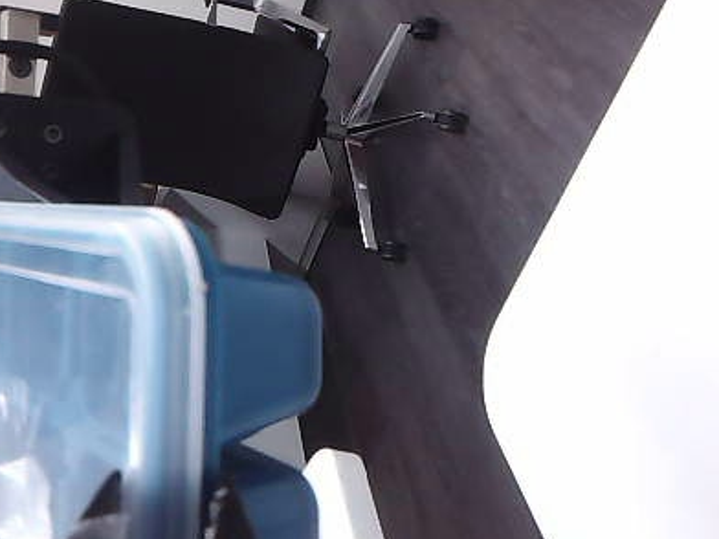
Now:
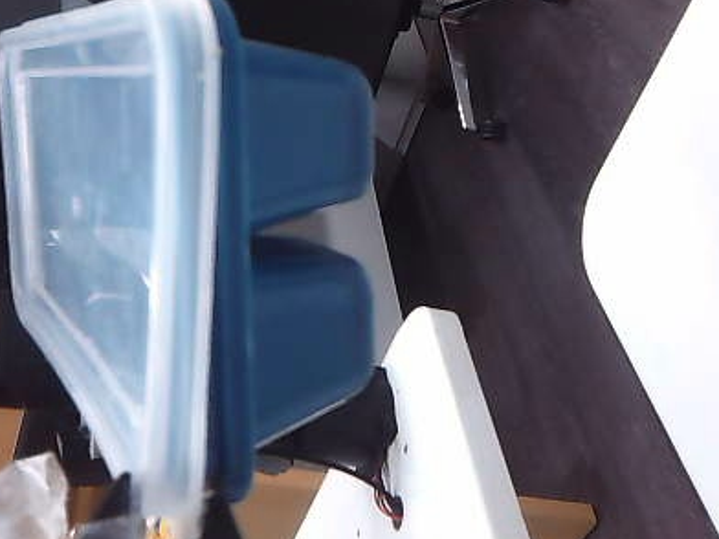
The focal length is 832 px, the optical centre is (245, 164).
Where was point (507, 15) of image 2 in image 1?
[407, 141]
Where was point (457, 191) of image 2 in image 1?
[358, 310]
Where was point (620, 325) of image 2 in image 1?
[523, 478]
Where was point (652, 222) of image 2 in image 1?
[552, 373]
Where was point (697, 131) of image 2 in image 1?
[594, 285]
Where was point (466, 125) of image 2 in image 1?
[368, 245]
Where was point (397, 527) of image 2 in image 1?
out of view
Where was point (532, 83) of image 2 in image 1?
[431, 208]
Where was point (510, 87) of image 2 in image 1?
[410, 210]
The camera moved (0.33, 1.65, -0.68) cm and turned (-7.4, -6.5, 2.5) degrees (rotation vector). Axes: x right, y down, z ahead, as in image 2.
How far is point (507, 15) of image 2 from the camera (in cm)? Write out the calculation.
In image 1: (407, 141)
Lens distortion: small
With the camera's turn undone = (407, 141) rotated by (7.4, 6.5, -2.5) degrees = (507, 21)
Shift in y = 21 - 15 = 6 px, too small to triangulate
Estimated depth: about 226.0 cm
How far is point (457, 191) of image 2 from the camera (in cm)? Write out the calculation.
In image 1: (358, 310)
Lens distortion: small
With the camera's turn undone = (358, 310) rotated by (7.4, 6.5, -2.5) degrees = (458, 196)
Shift in y = 196 - 191 = 5 px, too small to triangulate
Estimated depth: about 239.4 cm
